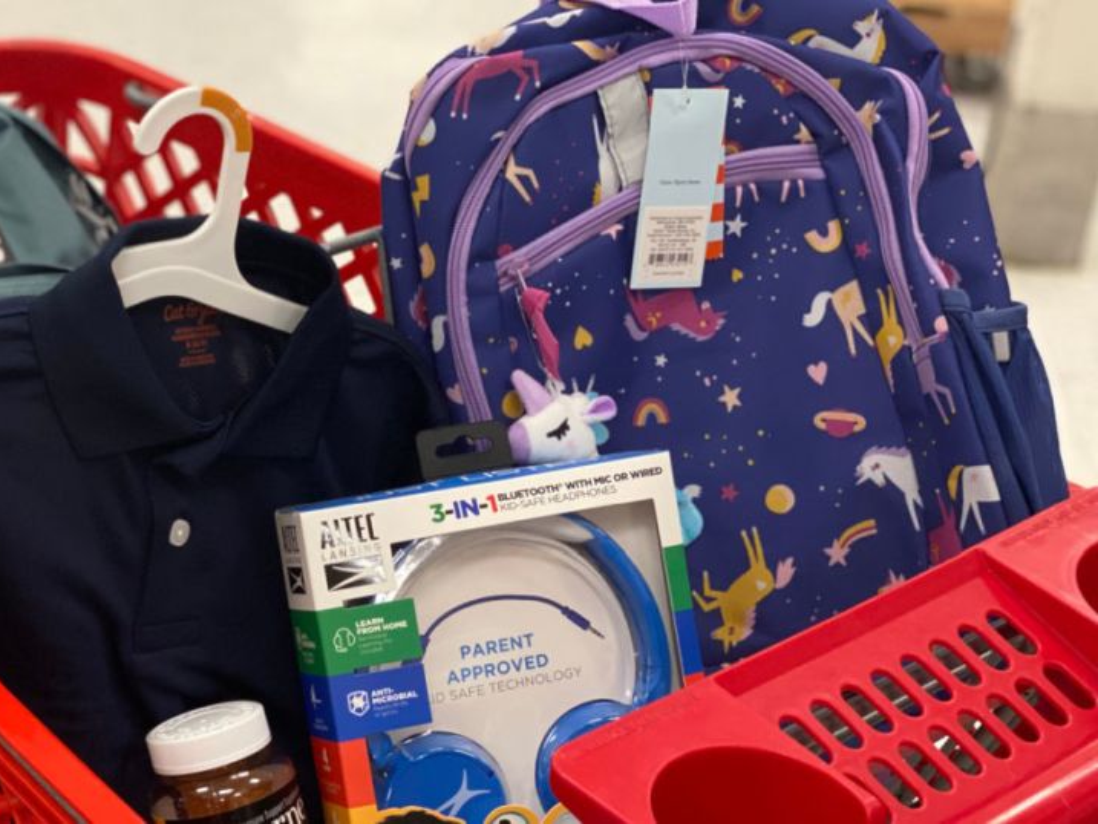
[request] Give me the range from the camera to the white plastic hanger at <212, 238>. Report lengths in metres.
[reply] 1.343 m
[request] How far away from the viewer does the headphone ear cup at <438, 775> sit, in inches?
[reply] 51.2 in
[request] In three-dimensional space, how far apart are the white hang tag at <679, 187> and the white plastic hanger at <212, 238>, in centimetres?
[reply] 25.4 cm
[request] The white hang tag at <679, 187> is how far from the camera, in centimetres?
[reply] 141.1 cm
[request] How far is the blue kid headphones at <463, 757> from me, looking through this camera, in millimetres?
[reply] 1306 mm
